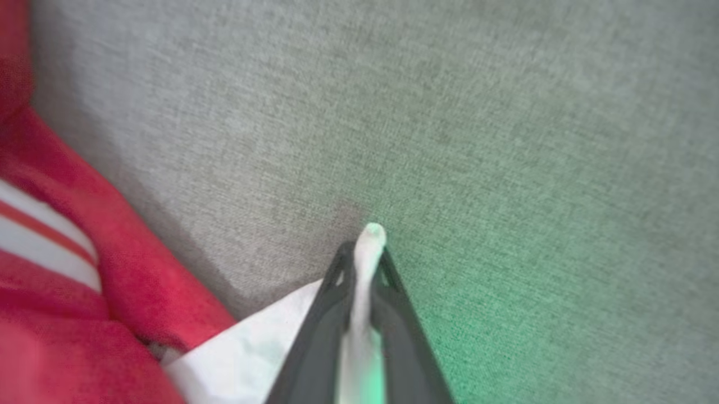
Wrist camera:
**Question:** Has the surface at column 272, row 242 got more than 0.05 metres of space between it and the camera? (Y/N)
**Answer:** Y

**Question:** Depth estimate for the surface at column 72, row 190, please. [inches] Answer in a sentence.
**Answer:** The depth of the surface at column 72, row 190 is 4.0 inches.

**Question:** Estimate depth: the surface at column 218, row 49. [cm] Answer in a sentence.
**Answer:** The depth of the surface at column 218, row 49 is 9.7 centimetres.

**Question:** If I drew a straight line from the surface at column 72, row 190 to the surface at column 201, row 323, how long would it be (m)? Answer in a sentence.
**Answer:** As the crow flies, the surface at column 72, row 190 to the surface at column 201, row 323 is 0.072 metres.

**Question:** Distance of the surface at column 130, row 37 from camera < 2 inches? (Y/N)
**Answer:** N

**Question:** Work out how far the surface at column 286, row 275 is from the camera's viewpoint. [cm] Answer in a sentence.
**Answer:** Relative to the camera, the surface at column 286, row 275 sits at a depth of 10.5 centimetres.

